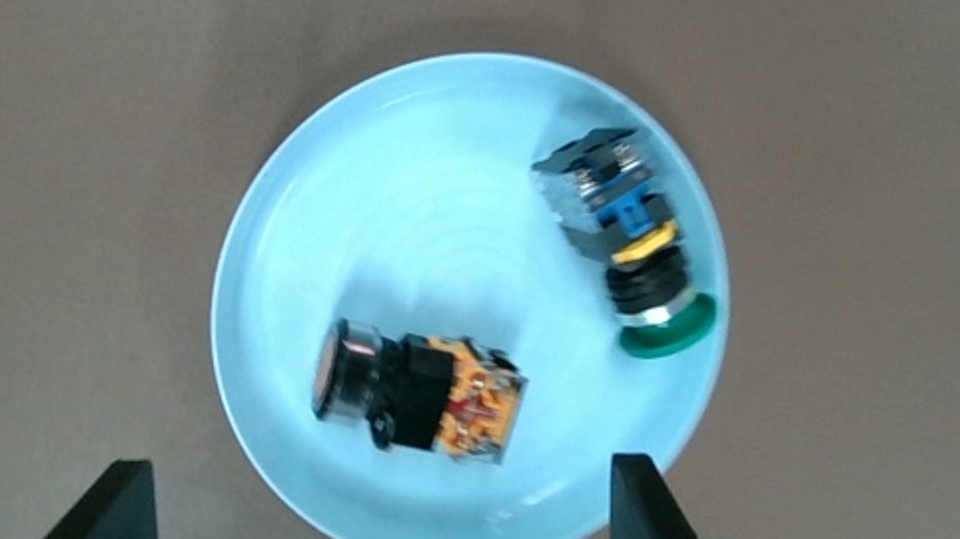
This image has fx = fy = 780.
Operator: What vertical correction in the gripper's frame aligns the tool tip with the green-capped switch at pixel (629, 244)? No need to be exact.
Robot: up by 3 centimeters
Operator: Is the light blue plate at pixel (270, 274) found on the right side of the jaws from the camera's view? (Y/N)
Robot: N
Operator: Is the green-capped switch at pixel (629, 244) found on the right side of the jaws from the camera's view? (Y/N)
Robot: Y
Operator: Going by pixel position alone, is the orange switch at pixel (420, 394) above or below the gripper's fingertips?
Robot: above
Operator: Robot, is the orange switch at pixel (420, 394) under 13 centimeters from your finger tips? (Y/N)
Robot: Y
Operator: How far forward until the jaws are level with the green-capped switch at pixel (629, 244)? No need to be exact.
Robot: 10 centimeters
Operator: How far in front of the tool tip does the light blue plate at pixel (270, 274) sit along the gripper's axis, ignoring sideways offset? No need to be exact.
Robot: 11 centimeters
